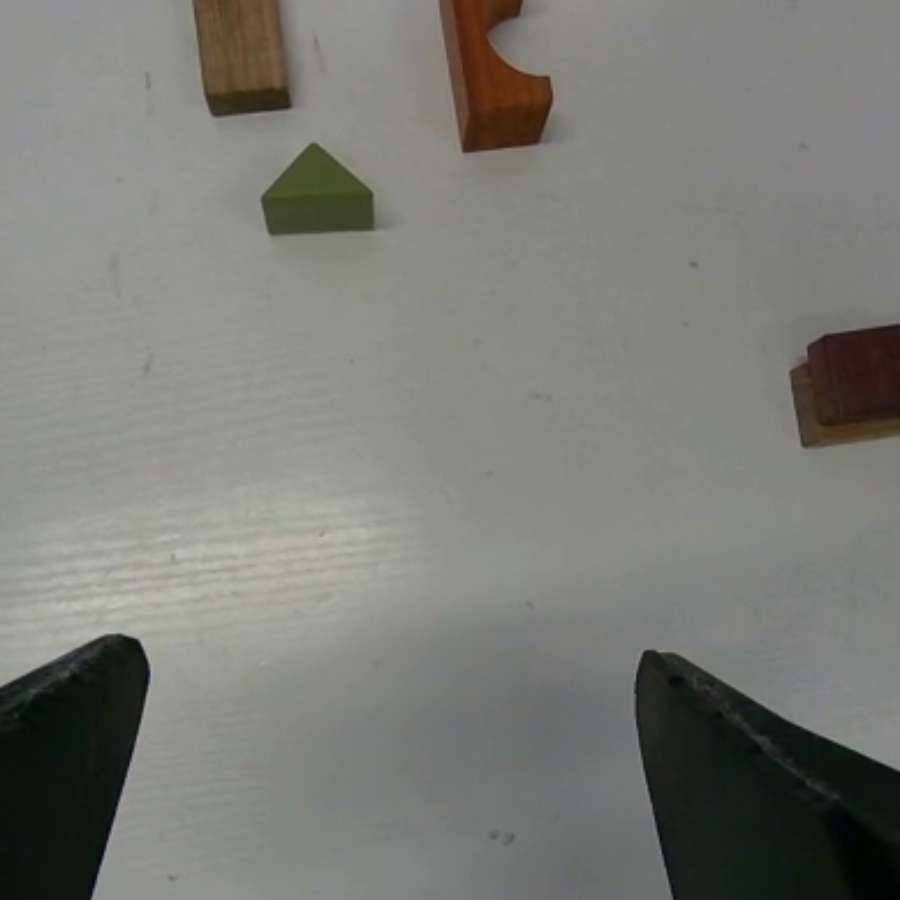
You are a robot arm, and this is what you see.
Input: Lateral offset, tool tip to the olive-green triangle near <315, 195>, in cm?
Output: left by 3.1 centimeters
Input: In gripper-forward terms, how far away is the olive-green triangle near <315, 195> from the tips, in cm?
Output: ~20.9 centimeters
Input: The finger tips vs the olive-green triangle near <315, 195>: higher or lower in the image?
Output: lower
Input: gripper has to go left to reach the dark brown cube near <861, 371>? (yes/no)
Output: no
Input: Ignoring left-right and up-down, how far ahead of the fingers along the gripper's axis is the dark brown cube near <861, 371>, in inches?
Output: ~6.6 inches
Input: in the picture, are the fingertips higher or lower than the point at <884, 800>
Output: higher
